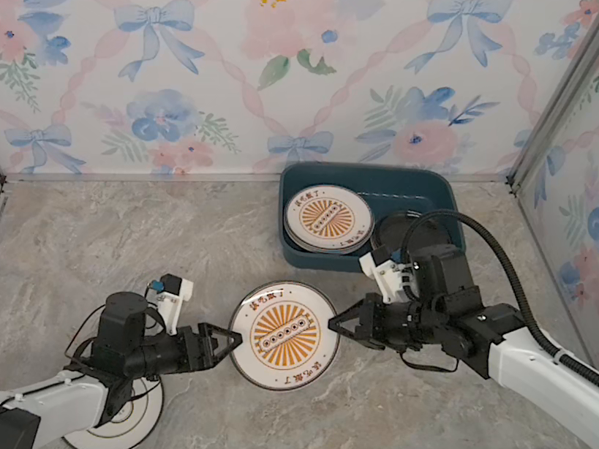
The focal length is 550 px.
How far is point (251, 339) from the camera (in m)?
0.87
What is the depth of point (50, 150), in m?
1.22
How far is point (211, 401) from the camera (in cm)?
90.8
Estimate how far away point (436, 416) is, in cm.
89.4
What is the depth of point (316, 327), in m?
0.85
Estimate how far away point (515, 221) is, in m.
1.16
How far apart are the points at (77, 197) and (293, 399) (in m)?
0.63
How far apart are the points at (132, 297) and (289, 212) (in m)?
0.49
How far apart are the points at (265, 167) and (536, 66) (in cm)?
57.1
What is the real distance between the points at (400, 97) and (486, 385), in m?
0.57
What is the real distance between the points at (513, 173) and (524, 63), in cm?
29.0
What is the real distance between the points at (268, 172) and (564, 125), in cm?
61.5
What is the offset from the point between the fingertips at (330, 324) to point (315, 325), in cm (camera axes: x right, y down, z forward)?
-2.0, 0.5, 1.6
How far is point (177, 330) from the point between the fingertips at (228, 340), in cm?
10.7
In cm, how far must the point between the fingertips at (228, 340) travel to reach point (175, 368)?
10.9
